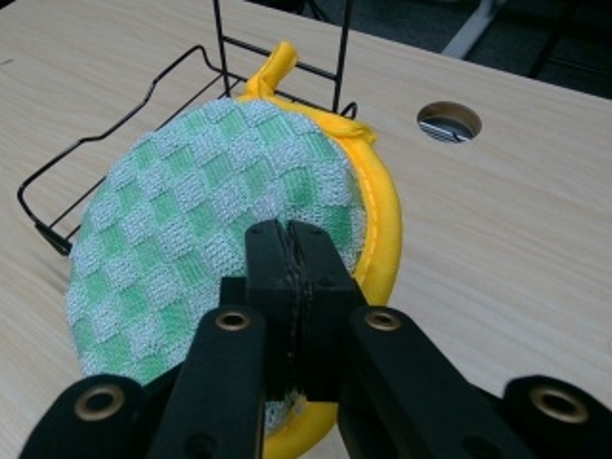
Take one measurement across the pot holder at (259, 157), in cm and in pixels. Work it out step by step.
True size ≈ 12.3 cm
Opposite edges: (70, 261), (377, 158)
Size in pixels = √((377 − 70)² + (261 − 158)²) = 324 px
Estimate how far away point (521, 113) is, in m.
0.337
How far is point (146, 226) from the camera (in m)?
0.146
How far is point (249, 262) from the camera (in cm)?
8.8
